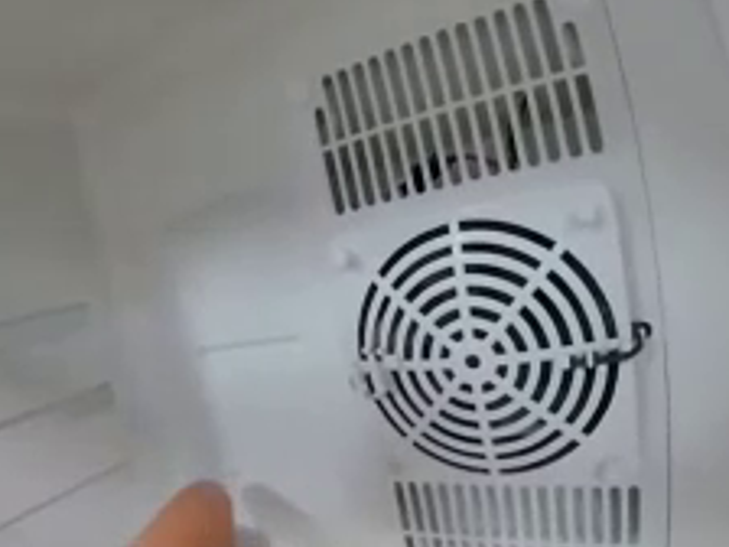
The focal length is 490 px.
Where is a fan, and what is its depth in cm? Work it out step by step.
Location: (493, 343)
Opposite edges: (394, 253), (585, 444)
Apparent size = √((585 - 394)² + (444 - 253)²) = 270 px
Physical size ≈ 8.1 cm
Distance from the camera = focal length · physical size / apparent size = 490 · 8.1 / 270 = 14.7 cm
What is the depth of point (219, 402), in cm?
21.7
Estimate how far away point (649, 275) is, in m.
0.118
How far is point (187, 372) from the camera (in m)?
0.224
